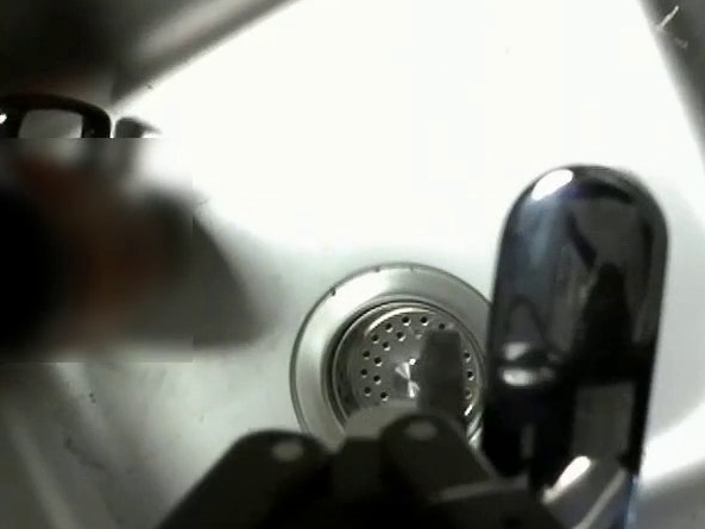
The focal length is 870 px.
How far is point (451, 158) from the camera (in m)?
0.448
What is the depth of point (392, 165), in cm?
45.4
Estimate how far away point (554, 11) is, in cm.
43.1
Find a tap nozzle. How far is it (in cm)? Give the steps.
Position in the image: (584, 281)
Edge pixels: (556, 478), (591, 166)
Size in pixels = sqrt((591 - 556)**2 + (478 - 166)**2) = 314 px
Real size ~ 5.2 cm
Distance from the camera = focal length * real size / size in pixels = 870 * 5.2 / 314 = 14.4 cm
